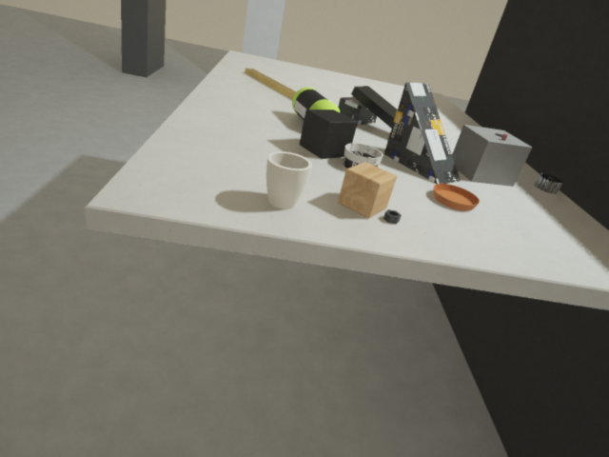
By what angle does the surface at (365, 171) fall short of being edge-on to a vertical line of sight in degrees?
89

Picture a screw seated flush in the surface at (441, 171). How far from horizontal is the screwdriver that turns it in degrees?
45

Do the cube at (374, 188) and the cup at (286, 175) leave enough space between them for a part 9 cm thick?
no

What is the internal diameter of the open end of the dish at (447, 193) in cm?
7

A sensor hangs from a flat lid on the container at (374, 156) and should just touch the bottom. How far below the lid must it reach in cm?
2

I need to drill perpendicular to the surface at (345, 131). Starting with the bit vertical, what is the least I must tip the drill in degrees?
90

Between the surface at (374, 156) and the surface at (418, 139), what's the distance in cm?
8

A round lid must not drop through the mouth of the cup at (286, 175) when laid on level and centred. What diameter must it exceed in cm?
5

